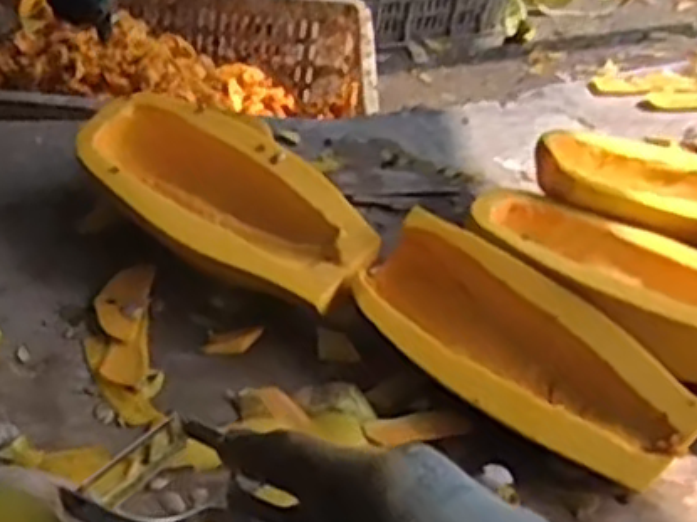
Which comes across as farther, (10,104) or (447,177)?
(10,104)

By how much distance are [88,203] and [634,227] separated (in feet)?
1.375

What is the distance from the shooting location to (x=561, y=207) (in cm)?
77.2

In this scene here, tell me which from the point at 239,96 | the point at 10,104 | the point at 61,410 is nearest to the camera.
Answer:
the point at 61,410

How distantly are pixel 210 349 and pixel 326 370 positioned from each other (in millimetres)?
81

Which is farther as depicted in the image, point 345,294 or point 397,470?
point 345,294

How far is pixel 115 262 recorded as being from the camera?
72.2 cm

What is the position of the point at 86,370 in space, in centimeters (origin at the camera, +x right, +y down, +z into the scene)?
(-17.4, 7.3, 63.9)

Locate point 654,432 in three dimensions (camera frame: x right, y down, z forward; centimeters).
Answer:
(18.9, 10.8, 64.4)

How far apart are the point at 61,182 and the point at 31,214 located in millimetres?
43

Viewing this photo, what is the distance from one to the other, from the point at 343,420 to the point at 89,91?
0.694 meters

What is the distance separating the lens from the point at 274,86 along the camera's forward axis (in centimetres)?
133.8

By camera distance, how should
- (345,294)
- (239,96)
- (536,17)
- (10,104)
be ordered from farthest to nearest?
1. (536,17)
2. (239,96)
3. (10,104)
4. (345,294)

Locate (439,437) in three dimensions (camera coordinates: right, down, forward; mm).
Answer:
(56, 112, 632)

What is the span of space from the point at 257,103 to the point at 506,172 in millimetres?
508

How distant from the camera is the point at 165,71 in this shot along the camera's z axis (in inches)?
46.86

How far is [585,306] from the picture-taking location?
26.26 inches

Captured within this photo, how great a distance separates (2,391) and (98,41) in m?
0.691

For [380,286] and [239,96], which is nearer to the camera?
[380,286]

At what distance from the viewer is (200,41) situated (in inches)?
54.89

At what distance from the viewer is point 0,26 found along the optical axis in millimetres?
1248

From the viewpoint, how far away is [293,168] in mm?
737

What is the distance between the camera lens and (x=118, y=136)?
74.6cm
